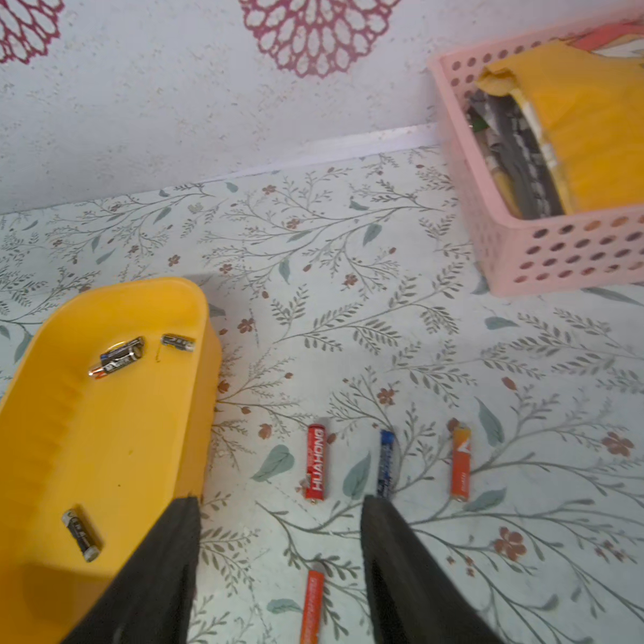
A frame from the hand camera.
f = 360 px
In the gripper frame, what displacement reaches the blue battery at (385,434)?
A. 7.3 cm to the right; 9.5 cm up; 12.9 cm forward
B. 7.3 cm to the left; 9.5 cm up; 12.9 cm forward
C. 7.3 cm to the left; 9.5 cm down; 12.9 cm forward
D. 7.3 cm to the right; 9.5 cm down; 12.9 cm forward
D. 7.3 cm to the right; 9.5 cm down; 12.9 cm forward
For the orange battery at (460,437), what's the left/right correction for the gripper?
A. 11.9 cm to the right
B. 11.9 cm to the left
A. 11.9 cm to the right
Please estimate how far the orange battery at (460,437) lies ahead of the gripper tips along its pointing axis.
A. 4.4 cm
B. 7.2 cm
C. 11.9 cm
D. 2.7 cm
C. 11.9 cm
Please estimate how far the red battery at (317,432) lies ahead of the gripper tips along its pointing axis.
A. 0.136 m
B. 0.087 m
A. 0.136 m
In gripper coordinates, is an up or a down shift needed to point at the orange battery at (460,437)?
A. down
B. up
A. down
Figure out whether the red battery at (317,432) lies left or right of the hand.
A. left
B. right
B. right
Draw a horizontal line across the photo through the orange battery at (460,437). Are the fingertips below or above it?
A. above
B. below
B. below
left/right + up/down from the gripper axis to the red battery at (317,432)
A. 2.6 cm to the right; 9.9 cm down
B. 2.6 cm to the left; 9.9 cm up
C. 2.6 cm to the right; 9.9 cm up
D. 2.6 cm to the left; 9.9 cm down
A. 2.6 cm to the right; 9.9 cm down
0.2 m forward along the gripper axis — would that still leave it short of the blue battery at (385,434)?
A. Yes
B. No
B. No
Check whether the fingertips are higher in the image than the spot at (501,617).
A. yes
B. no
A. yes
